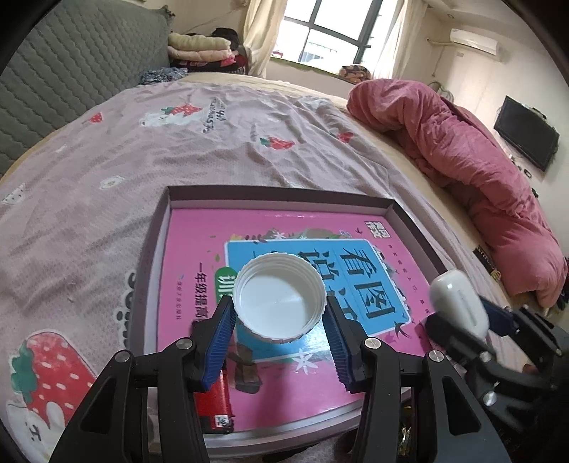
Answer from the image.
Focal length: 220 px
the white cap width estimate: 5.0 cm
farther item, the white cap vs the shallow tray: the shallow tray
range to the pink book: 19.7 cm
